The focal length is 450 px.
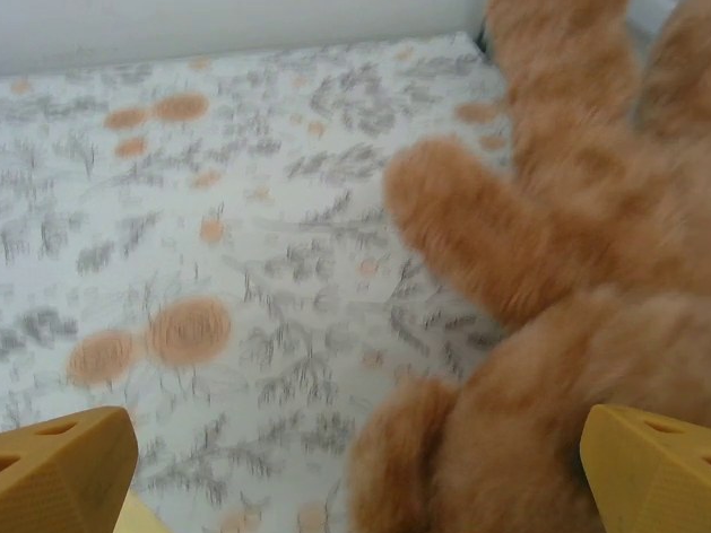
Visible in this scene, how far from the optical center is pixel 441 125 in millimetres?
329

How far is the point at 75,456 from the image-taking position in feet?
0.250

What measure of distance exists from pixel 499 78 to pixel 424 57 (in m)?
0.070

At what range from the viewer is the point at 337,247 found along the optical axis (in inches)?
9.93

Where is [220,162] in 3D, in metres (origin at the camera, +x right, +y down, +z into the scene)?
(-0.090, -0.070, 0.299)

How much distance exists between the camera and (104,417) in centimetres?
8.5

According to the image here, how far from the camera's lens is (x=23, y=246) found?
25.0 cm

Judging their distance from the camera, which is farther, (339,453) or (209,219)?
(209,219)

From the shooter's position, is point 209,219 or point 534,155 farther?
point 209,219

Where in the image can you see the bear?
(558, 335)

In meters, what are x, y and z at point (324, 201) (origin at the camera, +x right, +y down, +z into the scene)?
(-0.019, -0.040, 0.276)

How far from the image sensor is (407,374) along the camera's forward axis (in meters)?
0.204

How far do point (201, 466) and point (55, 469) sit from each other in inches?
4.60

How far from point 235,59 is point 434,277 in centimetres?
28.1

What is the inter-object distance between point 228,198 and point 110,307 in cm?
9.4

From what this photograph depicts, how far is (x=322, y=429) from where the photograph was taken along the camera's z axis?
0.188 meters

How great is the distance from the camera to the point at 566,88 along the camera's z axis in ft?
0.683

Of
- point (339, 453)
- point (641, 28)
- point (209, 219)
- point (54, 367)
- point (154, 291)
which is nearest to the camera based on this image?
point (339, 453)
